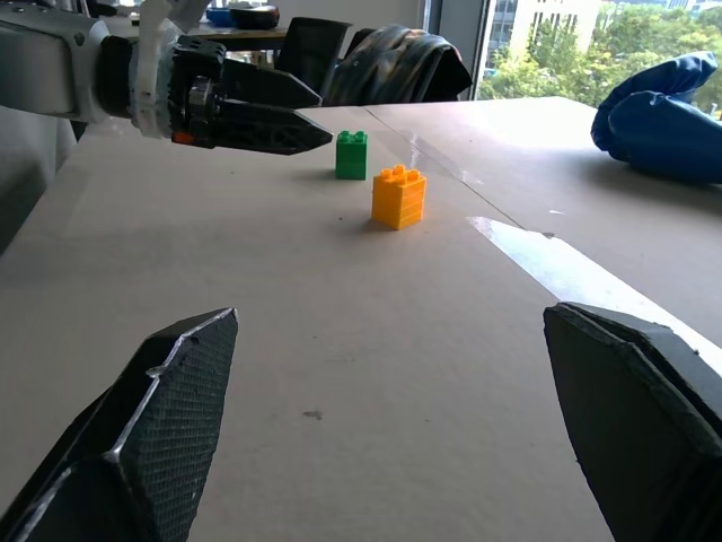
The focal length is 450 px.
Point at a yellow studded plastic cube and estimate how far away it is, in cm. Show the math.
Location: (399, 189)
Edges: (396, 228), (401, 165)
Apparent span = √((401 - 396)² + (228 - 165)²) = 63 px
Real span ≈ 5.3 cm
Distance from the camera = focal length × real span / apparent span = 450 × 5.3 / 63 = 37.9 cm
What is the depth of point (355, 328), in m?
0.26
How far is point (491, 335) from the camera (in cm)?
25.4
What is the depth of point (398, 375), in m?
0.23
